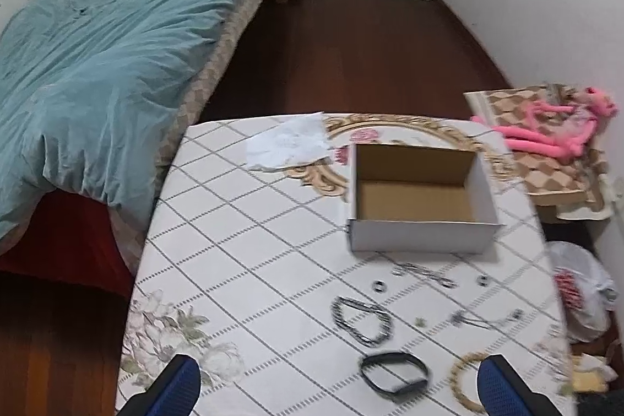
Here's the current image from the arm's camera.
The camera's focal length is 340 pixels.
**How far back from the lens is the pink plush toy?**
26.4 inches or so.

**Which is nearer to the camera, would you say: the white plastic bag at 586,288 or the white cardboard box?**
Should be the white cardboard box.

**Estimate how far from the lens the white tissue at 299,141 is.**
Depth: 19.3 inches.

